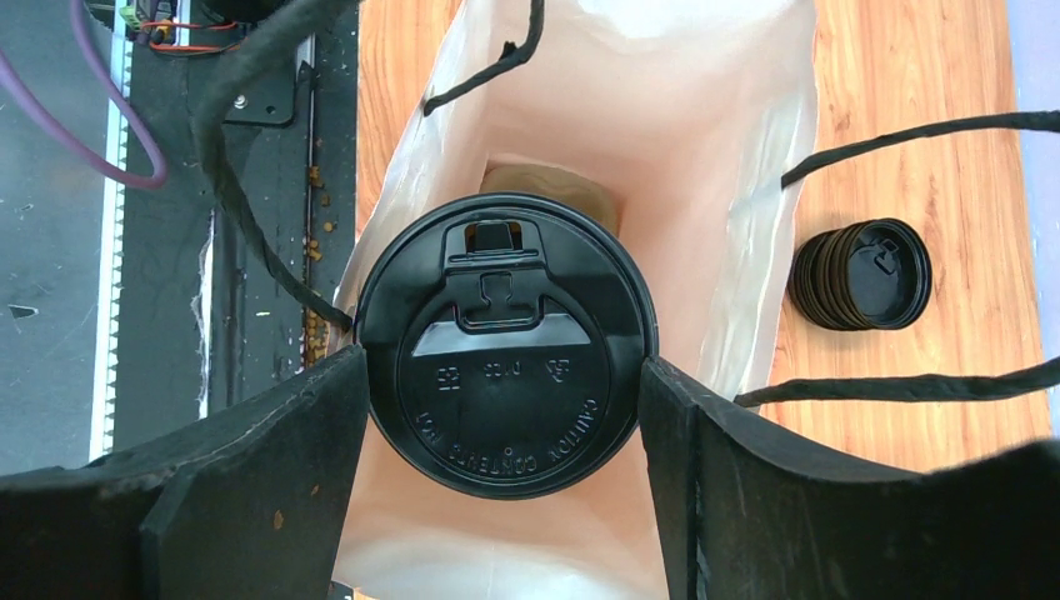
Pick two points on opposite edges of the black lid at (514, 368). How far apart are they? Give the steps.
Physical size ≈ 8.3 cm
Endpoints: (478, 195), (541, 494)
Apparent size = sqrt((541 - 478)^2 + (494 - 195)^2) = 306 px
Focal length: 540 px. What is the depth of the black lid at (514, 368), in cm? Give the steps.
Depth = focal length * physical size / apparent size = 540 * 8.3 / 306 = 14.6 cm
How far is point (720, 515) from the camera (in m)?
0.084
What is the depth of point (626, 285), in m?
0.144
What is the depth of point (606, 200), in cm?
40.4
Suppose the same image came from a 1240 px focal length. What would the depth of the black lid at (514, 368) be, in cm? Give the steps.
Depth = focal length * physical size / apparent size = 1240 * 8.3 / 306 = 33.6 cm
